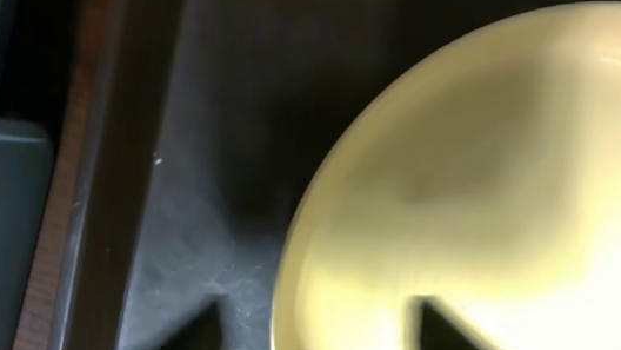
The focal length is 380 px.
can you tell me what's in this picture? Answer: it's a blurry close-up from above of a pale yellow round dish on a dark tray-like surface, with a strip of brown wood and a dark grey object at the left and two dark gripper tips at the bottom.
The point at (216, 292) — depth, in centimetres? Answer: The depth is 12.6 centimetres.
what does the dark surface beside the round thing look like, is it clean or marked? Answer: it's marked with faint whitish scuffs and smudges.
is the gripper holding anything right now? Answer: no, its blurry dark tips at the bottom edge don't seem to be gripping anything.
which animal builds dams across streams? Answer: beavers build dams across streams.
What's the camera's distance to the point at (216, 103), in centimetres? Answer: Its depth is about 11.7 centimetres.
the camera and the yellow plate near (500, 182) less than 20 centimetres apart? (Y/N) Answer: Y.
